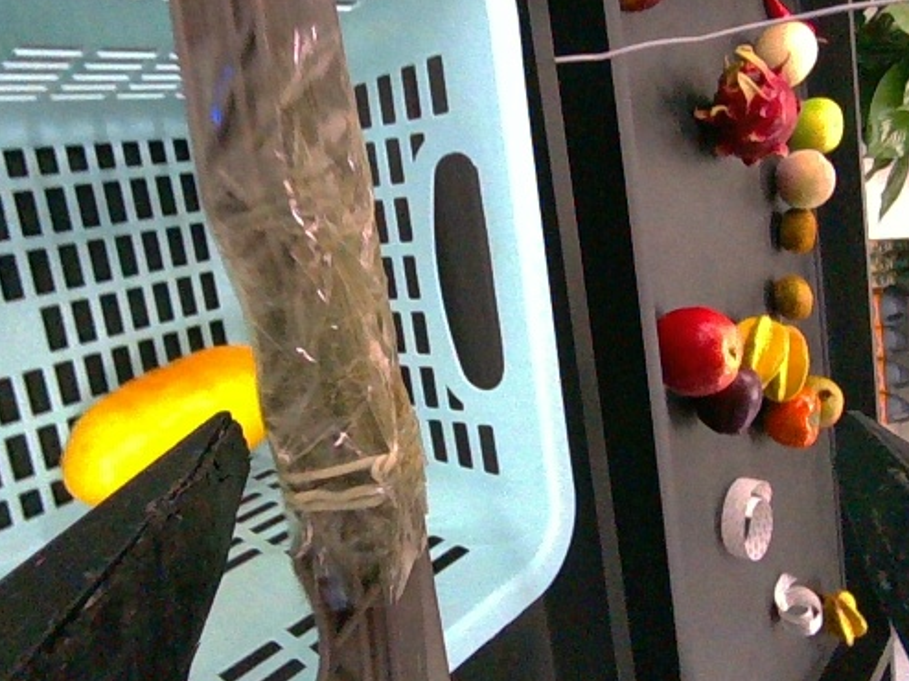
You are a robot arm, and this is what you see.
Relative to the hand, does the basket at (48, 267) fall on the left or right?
left

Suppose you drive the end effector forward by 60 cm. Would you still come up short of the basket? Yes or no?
No

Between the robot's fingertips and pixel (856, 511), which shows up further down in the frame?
Pixel (856, 511)

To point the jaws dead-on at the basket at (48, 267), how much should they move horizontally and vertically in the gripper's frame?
Left: 20.9 cm; down: 9.6 cm

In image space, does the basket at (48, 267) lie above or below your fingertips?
Above

